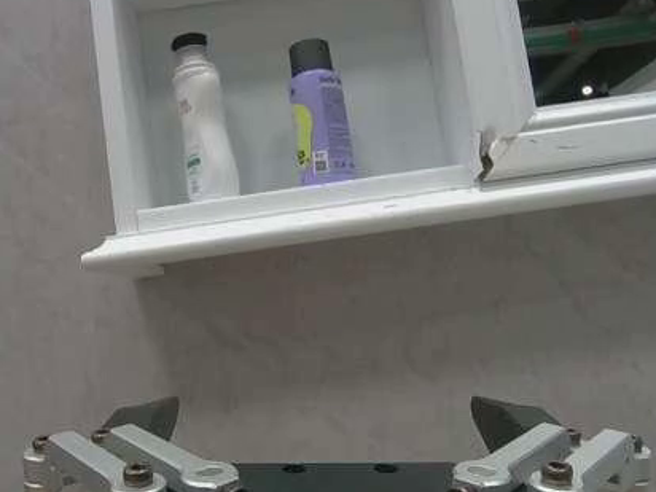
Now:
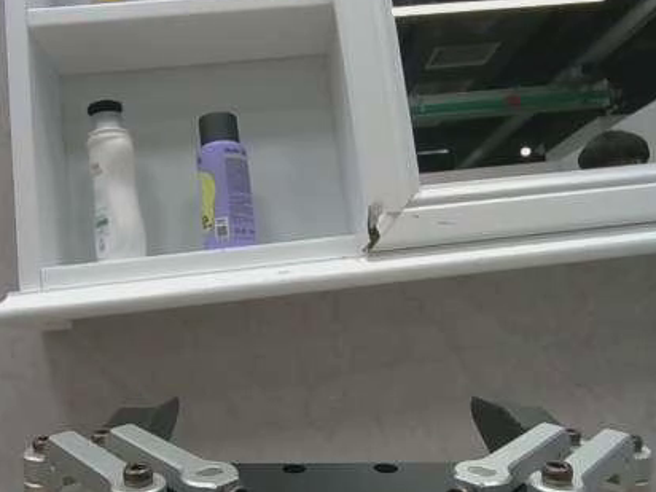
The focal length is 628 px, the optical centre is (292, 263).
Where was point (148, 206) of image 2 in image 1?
[235, 145]
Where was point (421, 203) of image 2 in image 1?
[537, 126]
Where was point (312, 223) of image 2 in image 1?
[408, 157]
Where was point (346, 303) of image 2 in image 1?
[446, 241]
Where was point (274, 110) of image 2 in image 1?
[363, 38]
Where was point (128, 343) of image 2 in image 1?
[221, 288]
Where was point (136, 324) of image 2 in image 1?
[228, 268]
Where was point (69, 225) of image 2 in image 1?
[156, 168]
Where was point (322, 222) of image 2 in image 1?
[418, 155]
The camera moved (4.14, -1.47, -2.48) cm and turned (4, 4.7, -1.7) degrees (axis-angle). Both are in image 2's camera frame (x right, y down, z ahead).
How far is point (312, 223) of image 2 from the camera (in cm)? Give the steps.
Match in image 1: (408, 157)
Lens distortion: small
Without the rotation = (408, 157) rotated by (-4, -4.7, 1.7) degrees = (357, 205)
Parallax in x = 357 - 312 = 45 px
Pixels from centre = 357 - 292 = 65 px
Depth = (focal length × move right - pixels from centre × move ahead) / parallax = (628 × 4.14 - 65 × (-2.48)) / 45 = (2599.92 - (-161.2)) / 45 = 2761.12 / 45 = 61.4 cm
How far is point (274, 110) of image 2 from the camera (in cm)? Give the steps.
Match in image 1: (363, 38)
Lens distortion: small
Without the rotation = (363, 38) rotated by (-4, -4.7, 1.7) degrees = (316, 89)
Parallax in x = 316 - 274 = 42 px
Pixels from centre = 316 - 292 = 24 px
Depth = (focal length × move right - pixels from centre × move ahead) / parallax = (628 × 4.14 - 24 × (-2.48)) / 42 = (2599.92 - (-59.52)) / 42 = 2659.44 / 42 = 63.3 cm
